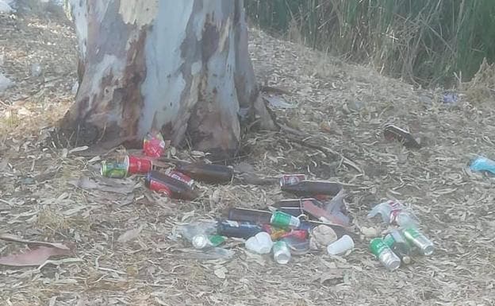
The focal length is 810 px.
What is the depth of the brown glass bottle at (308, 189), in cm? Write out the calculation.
Endpoints: (281, 188), (342, 188)
Real size ≈ 28.9 cm
Apparent size = 342 - 281 = 61 px
Distance = focal length × real size / apparent size = 810 × 28.9 / 61 = 383.8 cm
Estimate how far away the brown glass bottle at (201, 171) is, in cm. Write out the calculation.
Endpoints: (176, 169), (233, 175)
Real size ≈ 27.0 cm
Apparent size = √((233 - 176)² + (175 - 169)²) = 57 px
Distance = focal length × real size / apparent size = 810 × 27.0 / 57 = 383.7 cm
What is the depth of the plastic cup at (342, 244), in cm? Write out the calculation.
Endpoints: (329, 254), (352, 239)
Real size ≈ 11.7 cm
Apparent size = √((352 - 329)² + (254 - 239)²) = 27 px
Distance = focal length × real size / apparent size = 810 × 11.7 / 27 = 351.0 cm
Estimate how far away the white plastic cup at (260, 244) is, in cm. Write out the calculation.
Endpoints: (244, 243), (273, 243)
Real size ≈ 11.7 cm
Apparent size = 273 - 244 = 29 px
Distance = focal length × real size / apparent size = 810 × 11.7 / 29 = 326.8 cm
